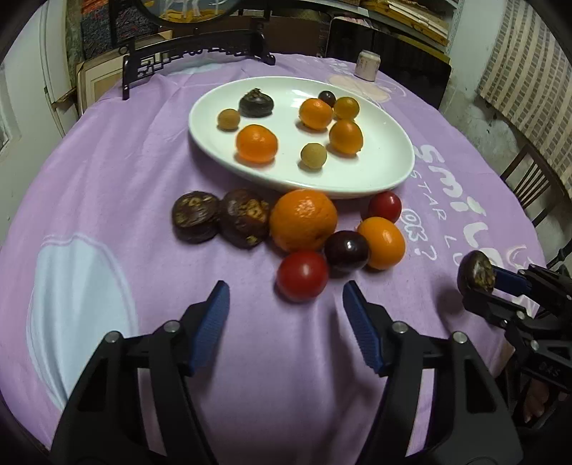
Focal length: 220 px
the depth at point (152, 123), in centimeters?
Its depth is about 22.3 cm.
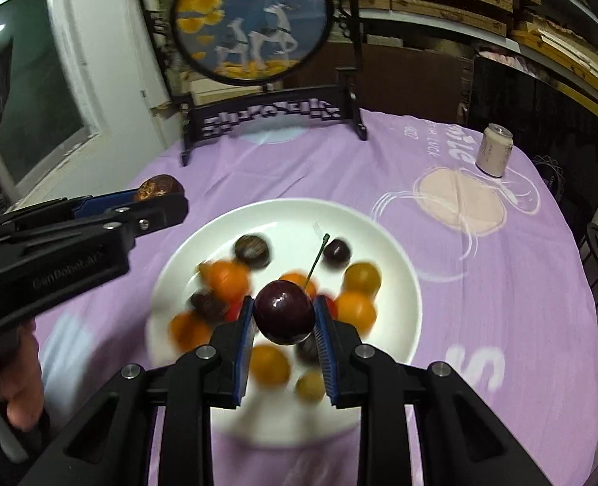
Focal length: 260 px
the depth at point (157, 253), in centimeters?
Its depth is about 30.8 cm.
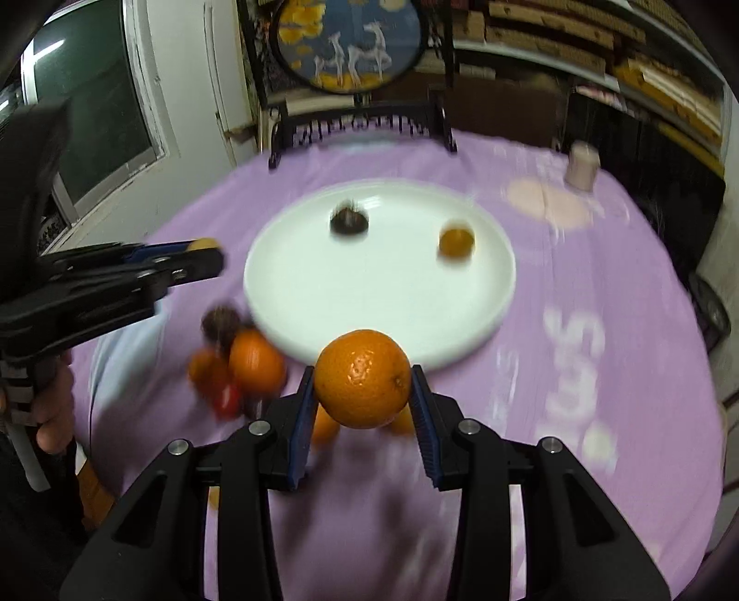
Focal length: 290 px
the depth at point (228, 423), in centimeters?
Its depth is about 18.5 cm.
